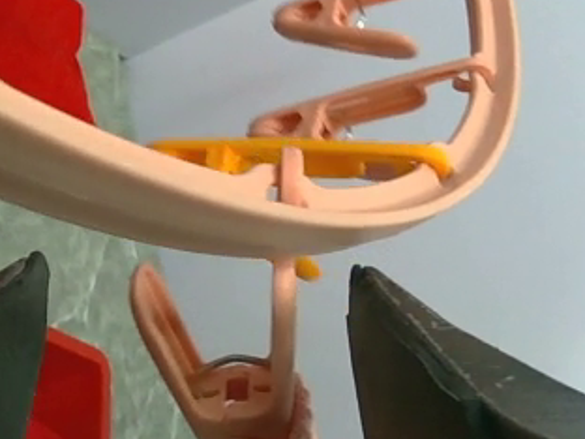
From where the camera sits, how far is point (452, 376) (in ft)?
0.30

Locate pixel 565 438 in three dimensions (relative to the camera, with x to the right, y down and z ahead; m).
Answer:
(0.024, 0.020, 0.069)

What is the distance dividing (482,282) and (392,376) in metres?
0.74

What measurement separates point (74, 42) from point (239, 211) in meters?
0.75

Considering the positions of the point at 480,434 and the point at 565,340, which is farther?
the point at 565,340

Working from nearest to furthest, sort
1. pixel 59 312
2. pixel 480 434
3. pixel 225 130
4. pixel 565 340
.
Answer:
pixel 480 434, pixel 59 312, pixel 565 340, pixel 225 130

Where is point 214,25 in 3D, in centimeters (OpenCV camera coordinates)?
(-10.6, -26.2, 97.5)

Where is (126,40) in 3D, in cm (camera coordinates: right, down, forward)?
(-22.7, -24.5, 97.8)

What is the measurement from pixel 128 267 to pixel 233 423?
2.428 feet

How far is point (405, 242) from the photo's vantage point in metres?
0.86

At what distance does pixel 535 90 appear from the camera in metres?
0.83

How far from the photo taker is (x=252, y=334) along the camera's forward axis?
89.0 cm

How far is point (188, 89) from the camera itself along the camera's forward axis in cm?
97.5

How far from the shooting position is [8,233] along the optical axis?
66.9cm

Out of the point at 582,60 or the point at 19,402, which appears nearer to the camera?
the point at 19,402

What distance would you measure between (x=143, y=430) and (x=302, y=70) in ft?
1.54

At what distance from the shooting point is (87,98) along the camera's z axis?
80.0cm

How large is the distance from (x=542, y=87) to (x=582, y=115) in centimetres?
5.2

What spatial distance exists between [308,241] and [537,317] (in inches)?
29.15

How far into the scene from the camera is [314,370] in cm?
86.0

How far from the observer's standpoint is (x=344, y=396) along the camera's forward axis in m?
0.84

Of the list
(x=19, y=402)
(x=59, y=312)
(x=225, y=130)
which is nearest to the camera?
(x=19, y=402)

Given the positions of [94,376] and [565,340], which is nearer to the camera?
[94,376]
